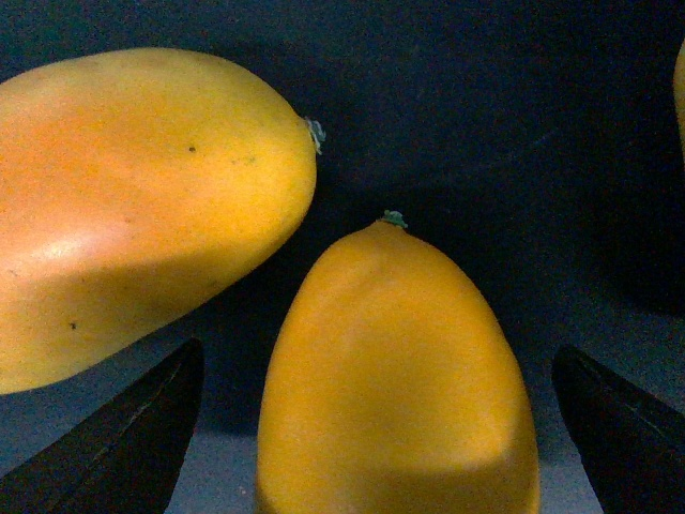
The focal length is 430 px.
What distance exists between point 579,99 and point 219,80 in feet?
0.34

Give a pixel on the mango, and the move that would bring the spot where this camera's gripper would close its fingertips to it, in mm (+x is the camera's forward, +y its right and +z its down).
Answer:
[396,387], offset (-28, 1, -1)

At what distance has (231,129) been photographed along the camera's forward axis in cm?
8.0

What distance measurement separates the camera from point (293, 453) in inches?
2.90

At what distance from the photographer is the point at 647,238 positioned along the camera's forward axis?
4.75 inches

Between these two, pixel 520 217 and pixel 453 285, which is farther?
pixel 520 217

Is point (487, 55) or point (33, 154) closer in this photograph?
point (33, 154)

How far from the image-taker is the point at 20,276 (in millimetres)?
73

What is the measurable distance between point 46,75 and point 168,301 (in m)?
0.05

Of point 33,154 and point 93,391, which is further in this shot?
point 93,391

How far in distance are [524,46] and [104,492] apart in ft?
0.48

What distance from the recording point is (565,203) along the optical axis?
122mm

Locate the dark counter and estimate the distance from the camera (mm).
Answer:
(482,129), 123 mm

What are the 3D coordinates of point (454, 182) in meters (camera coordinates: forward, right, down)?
(0.123, 0.032, -0.023)

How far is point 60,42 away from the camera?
12.7cm

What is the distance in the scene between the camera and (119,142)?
0.07 metres

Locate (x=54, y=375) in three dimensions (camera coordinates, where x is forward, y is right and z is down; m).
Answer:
(0.088, -0.060, 0.024)

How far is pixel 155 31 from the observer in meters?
0.13

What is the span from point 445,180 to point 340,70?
45mm
